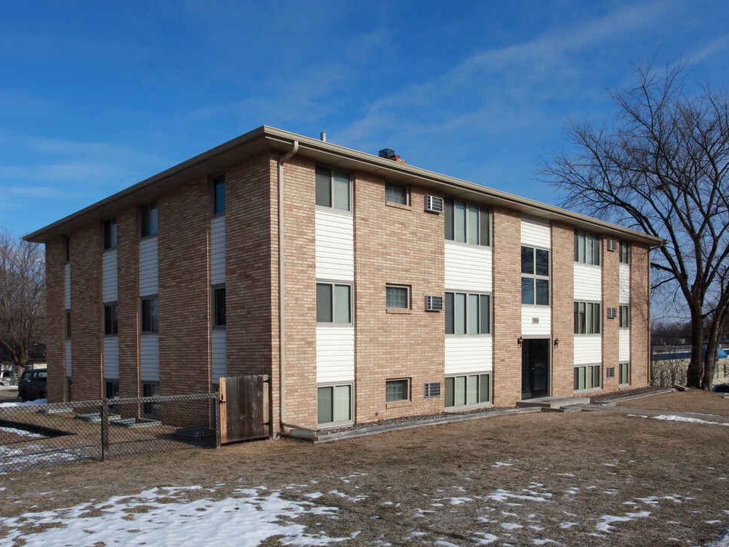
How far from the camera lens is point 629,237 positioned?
25.1m

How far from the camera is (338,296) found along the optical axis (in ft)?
46.8

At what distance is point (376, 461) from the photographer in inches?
399

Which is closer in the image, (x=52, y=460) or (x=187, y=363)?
(x=52, y=460)

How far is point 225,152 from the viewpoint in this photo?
13159 millimetres

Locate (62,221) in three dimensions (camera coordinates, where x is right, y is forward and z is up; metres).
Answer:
(-9.94, 20.02, 1.71)

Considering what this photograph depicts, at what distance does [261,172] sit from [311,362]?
14.0 feet

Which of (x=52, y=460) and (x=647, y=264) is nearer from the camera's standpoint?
(x=52, y=460)

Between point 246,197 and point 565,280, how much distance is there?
12.5 metres

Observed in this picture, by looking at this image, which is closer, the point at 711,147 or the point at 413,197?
the point at 413,197

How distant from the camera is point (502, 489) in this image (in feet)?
26.6

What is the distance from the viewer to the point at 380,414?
48.9 feet

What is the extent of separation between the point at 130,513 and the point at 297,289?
22.9 feet

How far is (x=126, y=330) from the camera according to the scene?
17712 mm

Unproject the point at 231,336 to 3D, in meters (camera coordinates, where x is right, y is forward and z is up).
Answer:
(-3.02, 13.83, -1.44)

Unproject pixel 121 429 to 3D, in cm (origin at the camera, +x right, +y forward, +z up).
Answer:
(-607, 1519, -389)

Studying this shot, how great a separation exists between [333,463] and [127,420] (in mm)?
8524

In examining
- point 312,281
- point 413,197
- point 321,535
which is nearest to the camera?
point 321,535

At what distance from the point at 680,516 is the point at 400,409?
890 cm

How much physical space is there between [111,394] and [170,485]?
11.8 m

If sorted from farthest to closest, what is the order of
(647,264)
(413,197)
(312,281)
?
(647,264) > (413,197) > (312,281)

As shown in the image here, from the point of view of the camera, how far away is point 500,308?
1851 centimetres

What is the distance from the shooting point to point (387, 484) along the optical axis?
8.39m
